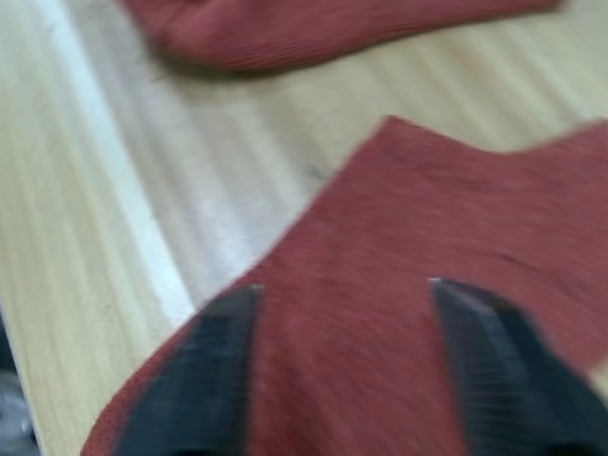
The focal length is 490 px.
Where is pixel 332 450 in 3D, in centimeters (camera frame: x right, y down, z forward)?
(0.6, 4.9, 10.4)

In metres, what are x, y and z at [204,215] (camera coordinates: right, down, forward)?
(-0.032, -0.004, 0.154)

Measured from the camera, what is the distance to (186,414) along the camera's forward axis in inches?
2.47

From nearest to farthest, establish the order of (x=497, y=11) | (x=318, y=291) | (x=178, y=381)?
1. (x=178, y=381)
2. (x=318, y=291)
3. (x=497, y=11)

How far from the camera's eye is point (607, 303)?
5.01 inches

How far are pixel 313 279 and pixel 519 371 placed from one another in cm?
7.3

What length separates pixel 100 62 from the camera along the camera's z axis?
18.3cm

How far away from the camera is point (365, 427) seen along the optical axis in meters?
0.105

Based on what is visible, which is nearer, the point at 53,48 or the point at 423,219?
the point at 423,219

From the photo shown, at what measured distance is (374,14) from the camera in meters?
0.175

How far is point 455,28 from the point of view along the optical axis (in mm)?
175

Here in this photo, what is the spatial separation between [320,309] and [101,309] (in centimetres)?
6.8

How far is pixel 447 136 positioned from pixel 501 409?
10.6cm

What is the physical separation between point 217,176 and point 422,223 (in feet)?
0.221

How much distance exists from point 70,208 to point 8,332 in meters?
0.043

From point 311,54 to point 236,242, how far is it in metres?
0.073

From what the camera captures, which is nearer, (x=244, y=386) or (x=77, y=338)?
(x=244, y=386)

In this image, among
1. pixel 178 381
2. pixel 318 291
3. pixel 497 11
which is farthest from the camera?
pixel 497 11

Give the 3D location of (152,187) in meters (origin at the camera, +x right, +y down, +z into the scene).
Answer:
(-0.050, -0.013, 0.159)

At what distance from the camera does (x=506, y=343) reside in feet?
0.238

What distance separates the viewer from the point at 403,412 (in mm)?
106

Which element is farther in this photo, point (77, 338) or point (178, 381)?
point (77, 338)

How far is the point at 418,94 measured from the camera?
165mm
